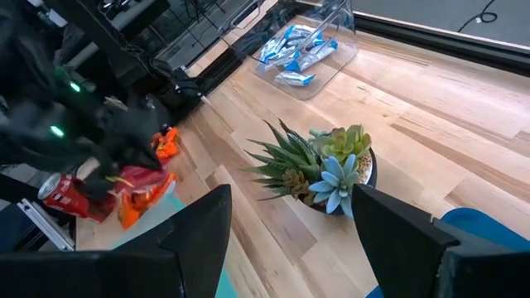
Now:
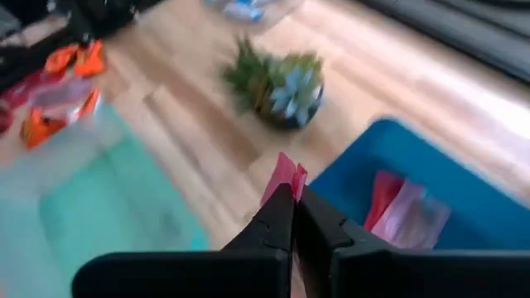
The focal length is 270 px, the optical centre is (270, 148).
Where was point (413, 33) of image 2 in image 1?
[503, 69]
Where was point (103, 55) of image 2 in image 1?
[177, 139]
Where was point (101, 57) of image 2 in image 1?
[175, 141]
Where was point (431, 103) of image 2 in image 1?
out of view
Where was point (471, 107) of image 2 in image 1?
out of view
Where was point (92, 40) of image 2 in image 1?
[169, 128]
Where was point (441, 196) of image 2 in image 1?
out of view
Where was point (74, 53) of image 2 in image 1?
[157, 140]
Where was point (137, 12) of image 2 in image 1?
[203, 96]
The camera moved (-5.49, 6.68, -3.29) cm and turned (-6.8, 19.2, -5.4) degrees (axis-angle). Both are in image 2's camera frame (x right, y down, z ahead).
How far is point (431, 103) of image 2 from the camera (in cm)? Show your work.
In image 1: out of view, so can't triangulate
Depth by eye: about 37.4 cm
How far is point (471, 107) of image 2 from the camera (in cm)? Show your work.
In image 1: out of view, so can't triangulate
Depth by eye: about 36.2 cm
